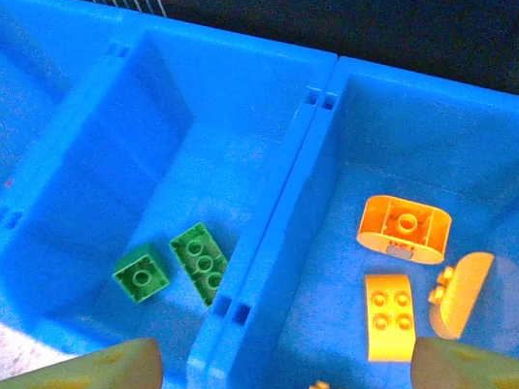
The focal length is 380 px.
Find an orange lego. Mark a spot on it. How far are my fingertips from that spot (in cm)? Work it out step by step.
Where the fingertips would meet: at (285, 357), depth: about 9.3 cm
Orange lego: at (387, 292), depth: about 27.3 cm
Forward = object depth - fingertip depth = 27.3 - 9.3 = 18.0 cm
Right of the fingertips: about 7.6 cm
Down from the fingertips: about 2.0 cm
Distance = sqrt(forward^2 + right^2 + down^2) = sqrt(18.0^2 + 7.6^2 + 2.0^2) = 19.6 cm
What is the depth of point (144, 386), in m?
0.083
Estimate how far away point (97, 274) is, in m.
0.300
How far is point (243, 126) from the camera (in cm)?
34.6
